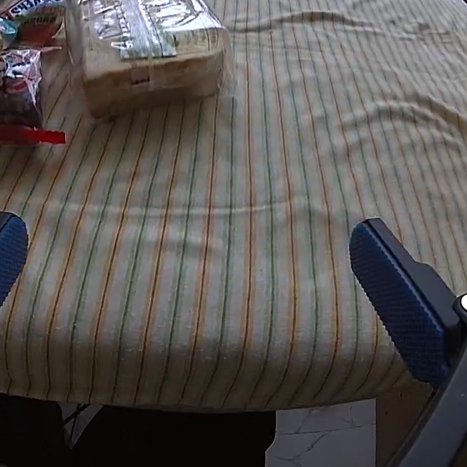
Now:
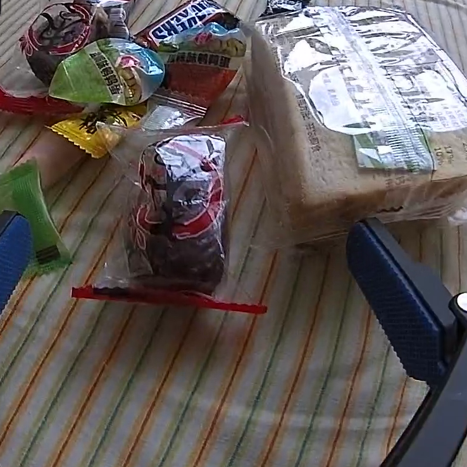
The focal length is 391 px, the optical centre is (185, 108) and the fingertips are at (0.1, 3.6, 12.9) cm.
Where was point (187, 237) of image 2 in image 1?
[14, 92]
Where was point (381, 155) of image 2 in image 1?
[136, 50]
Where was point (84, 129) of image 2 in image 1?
out of view
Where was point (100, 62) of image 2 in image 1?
out of view
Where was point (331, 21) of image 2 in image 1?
out of view
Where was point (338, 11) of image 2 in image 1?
out of view
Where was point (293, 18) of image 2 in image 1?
out of view
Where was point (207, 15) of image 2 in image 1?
out of view
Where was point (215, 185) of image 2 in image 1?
[32, 70]
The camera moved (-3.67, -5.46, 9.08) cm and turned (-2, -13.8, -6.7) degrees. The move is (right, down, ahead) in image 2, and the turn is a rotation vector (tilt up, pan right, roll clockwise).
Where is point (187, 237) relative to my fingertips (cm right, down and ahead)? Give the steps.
Same point in image 1: (14, 92)
Lens distortion: noticeable, but triangulation still works here
With the camera's turn undone = (14, 92) rotated by (2, 13.8, 6.7) degrees = (120, 67)
Parallax in y = 67 - 237 = -170 px
Pixels from centre = 67 - 108 = -41 px
Depth = (focal length * move down - pixels from centre * move ahead) / parallax = (391 * (-5.46) - (-41) * 9.08) / (-170) = (-2134.86 - (-372.28)) / (-170) = -1762.58 / (-170) = 10.4 cm
Right of the camera ~ 0.0 cm
Down from the camera ~ 3.6 cm
Offset = (right, down, depth) - fingertips = (0.0, 3.6, 10.4) - (0.1, 3.6, 12.9) = (-0.1, 0.0, -2.5) cm
Between the fingers? yes
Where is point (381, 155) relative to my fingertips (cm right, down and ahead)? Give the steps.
Same point in image 1: (136, 50)
Lens distortion: too large to triangulate
Depth by eye ~ 11.1 cm
Right of the camera ~ 6.2 cm
Down from the camera ~ 1.5 cm
Offset = (right, down, depth) - fingertips = (6.2, 1.5, 11.1) - (0.1, 3.6, 12.9) = (6.1, -2.1, -1.8) cm
Between the fingers? no
